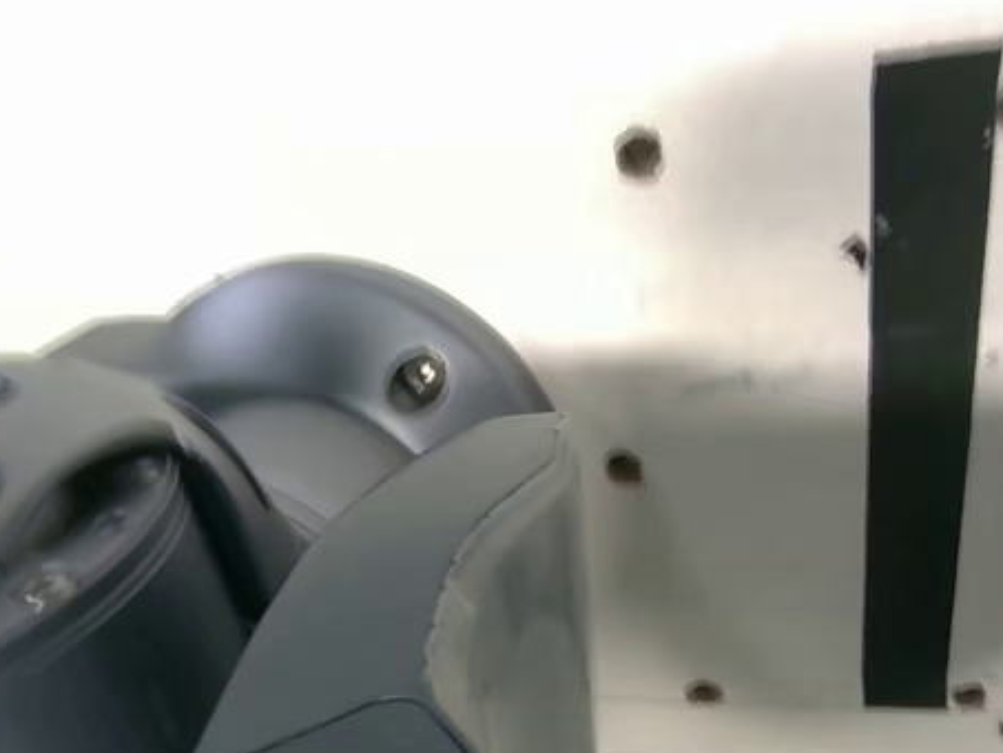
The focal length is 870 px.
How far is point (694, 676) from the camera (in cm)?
22.5
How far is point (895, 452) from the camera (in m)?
0.18
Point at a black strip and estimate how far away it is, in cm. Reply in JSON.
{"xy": [935, 102], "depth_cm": 14.4}
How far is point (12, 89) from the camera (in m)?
0.17
